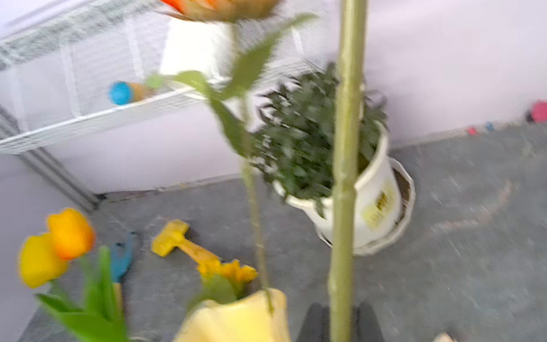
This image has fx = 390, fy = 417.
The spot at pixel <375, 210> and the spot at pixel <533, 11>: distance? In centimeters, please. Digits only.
32
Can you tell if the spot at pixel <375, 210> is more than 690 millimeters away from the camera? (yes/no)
No
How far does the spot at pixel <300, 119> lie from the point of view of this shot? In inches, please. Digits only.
19
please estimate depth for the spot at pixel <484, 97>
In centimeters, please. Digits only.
57
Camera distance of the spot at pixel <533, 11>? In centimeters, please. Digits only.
45
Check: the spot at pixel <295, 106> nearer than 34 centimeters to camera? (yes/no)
No
